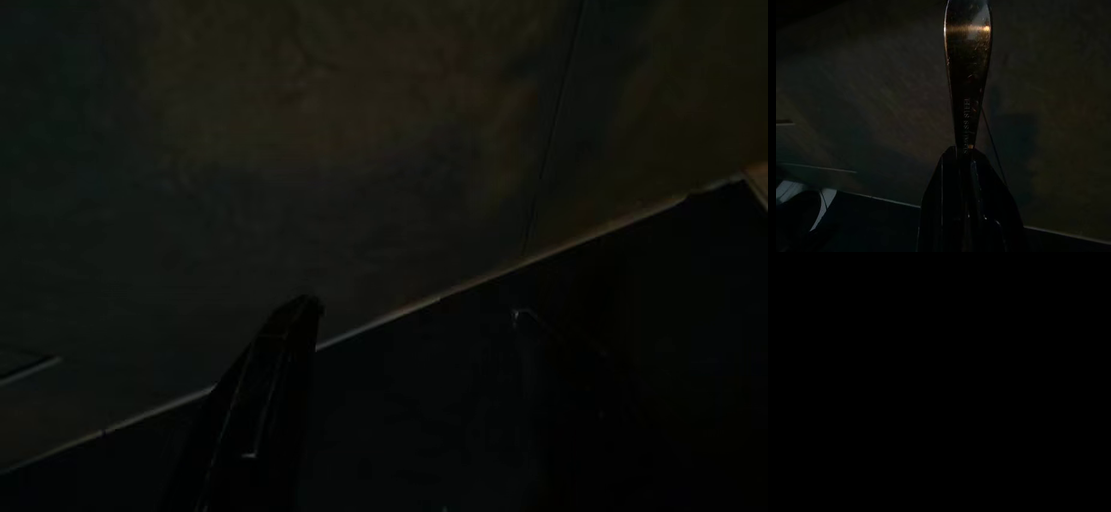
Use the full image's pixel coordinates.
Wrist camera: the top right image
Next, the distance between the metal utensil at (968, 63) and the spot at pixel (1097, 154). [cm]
Straight line: 29.9cm.

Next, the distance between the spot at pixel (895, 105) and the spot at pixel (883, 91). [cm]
Straight line: 2.9cm.

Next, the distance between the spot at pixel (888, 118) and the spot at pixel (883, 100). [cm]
Straight line: 4.3cm.

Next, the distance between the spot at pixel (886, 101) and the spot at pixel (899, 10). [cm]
Straight line: 15.2cm.

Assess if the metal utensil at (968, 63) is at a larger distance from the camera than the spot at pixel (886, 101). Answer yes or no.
No.

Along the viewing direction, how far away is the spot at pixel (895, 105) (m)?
Looks like 0.332m.

